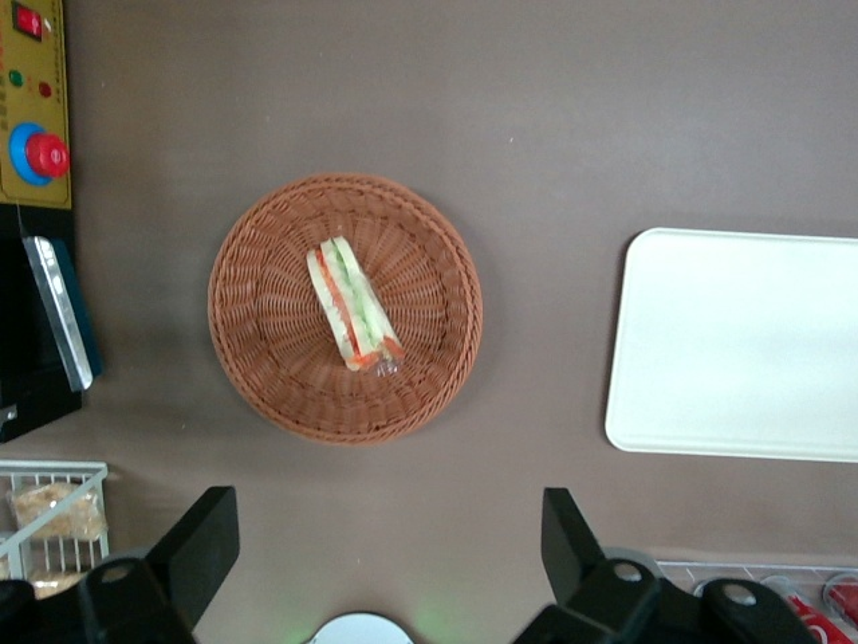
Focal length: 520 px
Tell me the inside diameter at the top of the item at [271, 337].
27.4 centimetres
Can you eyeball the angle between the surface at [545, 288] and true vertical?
90°
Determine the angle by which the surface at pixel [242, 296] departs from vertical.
32°
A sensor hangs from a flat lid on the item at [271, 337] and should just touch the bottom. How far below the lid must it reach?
4.4 centimetres
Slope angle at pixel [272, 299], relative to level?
2°
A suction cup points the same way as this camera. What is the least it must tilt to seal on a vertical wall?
79°
